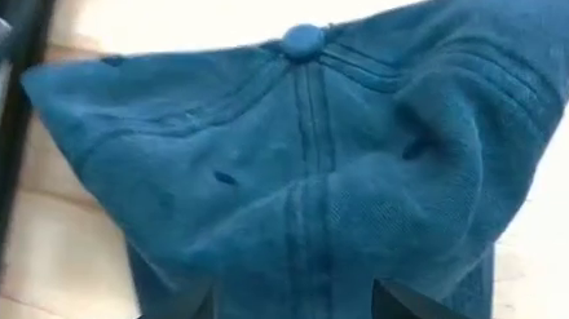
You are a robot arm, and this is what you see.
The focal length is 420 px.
(1) Are you pointing at the blue hat at [335, 205] closely enough that the miss is under 3.6 centimetres?
Solution: yes
(2) Tool tip moves 3.9 centimetres along its heading. Still short of the blue hat at [335, 205] afterwards?
Solution: no
